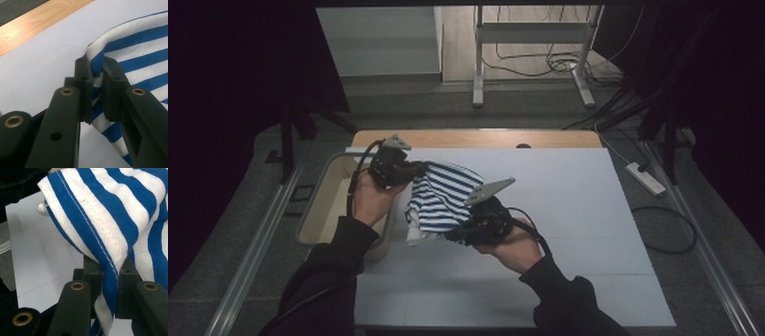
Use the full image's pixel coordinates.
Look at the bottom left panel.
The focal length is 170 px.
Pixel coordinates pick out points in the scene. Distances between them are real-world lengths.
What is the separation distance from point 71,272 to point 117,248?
195mm

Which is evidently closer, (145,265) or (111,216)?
(111,216)

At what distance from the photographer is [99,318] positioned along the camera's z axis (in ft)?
0.260

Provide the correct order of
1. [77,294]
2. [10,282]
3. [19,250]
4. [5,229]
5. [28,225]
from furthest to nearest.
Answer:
[5,229], [10,282], [28,225], [19,250], [77,294]

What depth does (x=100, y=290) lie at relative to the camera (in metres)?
0.082

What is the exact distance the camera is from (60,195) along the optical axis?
0.094 m

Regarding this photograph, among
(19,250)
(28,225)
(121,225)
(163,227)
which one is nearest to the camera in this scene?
(121,225)

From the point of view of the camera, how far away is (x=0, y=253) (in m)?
1.307

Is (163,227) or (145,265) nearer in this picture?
(145,265)

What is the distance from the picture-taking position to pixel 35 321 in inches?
2.14

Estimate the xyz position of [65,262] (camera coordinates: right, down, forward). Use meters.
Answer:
(-0.031, 0.018, 0.284)

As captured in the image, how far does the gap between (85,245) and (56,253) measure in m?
0.217

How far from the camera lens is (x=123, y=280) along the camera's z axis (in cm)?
7.8

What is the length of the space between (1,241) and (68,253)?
1.263m

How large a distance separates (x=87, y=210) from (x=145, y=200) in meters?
0.034

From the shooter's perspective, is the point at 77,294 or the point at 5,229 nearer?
the point at 77,294

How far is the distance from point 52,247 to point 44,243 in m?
0.020

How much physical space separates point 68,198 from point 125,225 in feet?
0.113

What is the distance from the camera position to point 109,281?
0.082 m

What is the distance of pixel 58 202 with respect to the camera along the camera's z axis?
0.305 feet

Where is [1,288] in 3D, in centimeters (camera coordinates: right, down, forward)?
(-24.3, 10.8, 49.5)

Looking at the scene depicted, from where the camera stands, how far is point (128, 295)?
7.8cm

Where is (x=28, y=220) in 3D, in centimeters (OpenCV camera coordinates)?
(-12.1, -6.9, 36.8)
